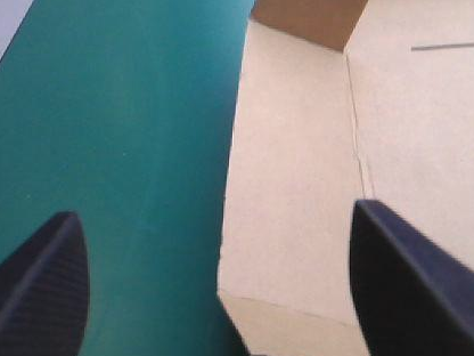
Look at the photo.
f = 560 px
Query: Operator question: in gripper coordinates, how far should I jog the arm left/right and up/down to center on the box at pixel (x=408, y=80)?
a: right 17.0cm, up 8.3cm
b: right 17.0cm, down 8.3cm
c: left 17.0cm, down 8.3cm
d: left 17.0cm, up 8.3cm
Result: b
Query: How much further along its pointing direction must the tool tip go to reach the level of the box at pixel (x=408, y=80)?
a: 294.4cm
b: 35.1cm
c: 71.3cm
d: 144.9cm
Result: b
